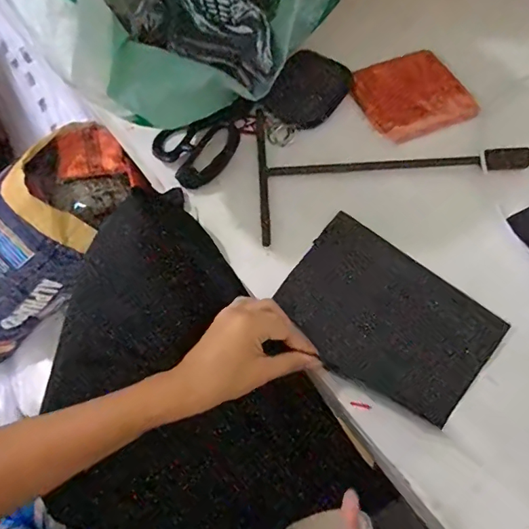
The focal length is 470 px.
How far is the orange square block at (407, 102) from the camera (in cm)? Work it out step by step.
Edge pixels: (363, 113), (458, 79)
Physical size ~ 12.2 cm
Apparent size = sqrt((458 - 363)**2 + (113 - 79)**2) = 101 px
Distance = focal length * physical size / apparent size = 470 * 12.2 / 101 = 56.8 cm
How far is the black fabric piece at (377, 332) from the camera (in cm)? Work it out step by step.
Edge pixels: (296, 265), (472, 383)
Physical size ~ 20.4 cm
Apparent size = sqrt((472 - 296)**2 + (383 - 265)**2) = 212 px
Distance = focal length * physical size / apparent size = 470 * 20.4 / 212 = 45.2 cm
